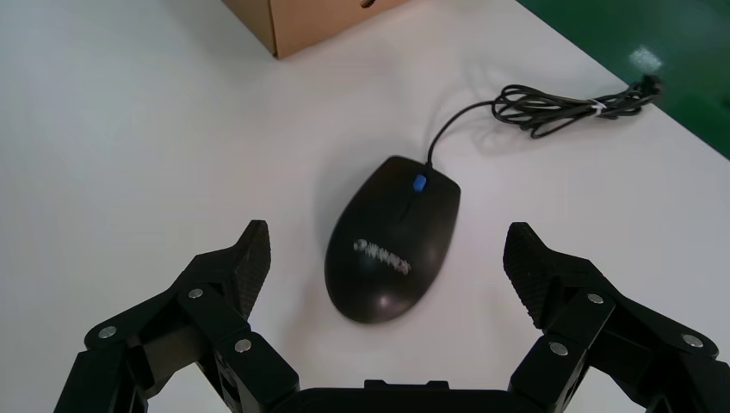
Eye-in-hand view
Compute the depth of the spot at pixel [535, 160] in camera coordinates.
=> Roughly 0.330m from the viewpoint.
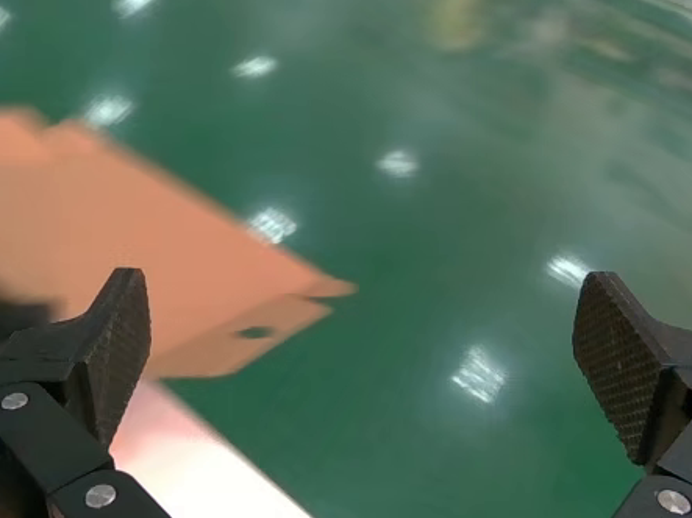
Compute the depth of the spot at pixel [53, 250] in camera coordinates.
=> Roughly 0.398m from the viewpoint.
